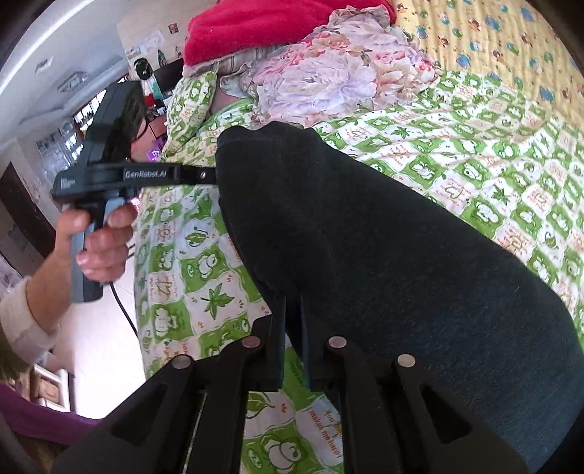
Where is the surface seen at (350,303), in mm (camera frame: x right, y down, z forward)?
(34, 37, 121)

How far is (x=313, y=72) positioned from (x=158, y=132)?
7.341ft

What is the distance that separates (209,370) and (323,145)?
0.20 m

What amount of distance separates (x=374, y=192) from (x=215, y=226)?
15.3 cm

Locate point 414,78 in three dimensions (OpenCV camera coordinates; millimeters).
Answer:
(245, -319, 304)

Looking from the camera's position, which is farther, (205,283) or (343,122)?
(343,122)

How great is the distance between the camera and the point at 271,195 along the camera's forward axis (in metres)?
0.15

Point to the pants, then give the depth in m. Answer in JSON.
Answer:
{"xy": [383, 255], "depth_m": 0.133}

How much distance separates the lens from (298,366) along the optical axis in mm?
119

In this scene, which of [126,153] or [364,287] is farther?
[126,153]

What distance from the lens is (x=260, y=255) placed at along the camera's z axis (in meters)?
0.14

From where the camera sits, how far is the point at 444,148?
0.21m

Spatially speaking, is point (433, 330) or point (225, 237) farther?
point (225, 237)

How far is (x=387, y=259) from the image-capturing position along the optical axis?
13.1cm

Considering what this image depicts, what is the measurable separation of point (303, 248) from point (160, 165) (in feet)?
0.41

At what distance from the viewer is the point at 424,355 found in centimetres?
9.2

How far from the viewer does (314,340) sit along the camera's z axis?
0.08 metres

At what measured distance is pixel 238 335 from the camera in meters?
0.14
